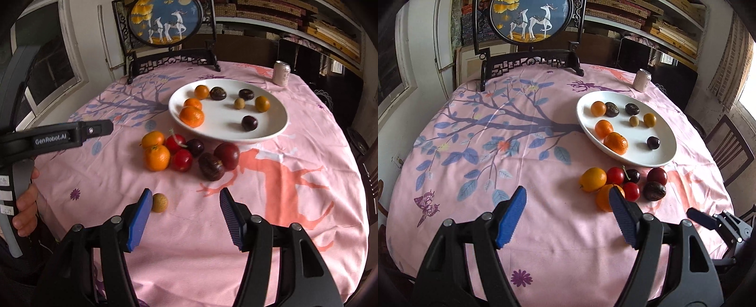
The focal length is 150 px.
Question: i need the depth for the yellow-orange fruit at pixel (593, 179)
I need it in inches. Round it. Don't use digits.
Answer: Eight inches

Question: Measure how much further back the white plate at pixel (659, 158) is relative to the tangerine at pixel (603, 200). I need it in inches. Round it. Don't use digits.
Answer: Three inches

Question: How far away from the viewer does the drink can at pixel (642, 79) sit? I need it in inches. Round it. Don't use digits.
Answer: Nineteen inches

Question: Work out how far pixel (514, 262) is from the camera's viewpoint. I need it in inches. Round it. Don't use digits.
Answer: Five inches

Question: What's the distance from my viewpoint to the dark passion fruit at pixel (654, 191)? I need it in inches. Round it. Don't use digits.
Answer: Eight inches

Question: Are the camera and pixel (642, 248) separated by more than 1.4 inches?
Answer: Yes

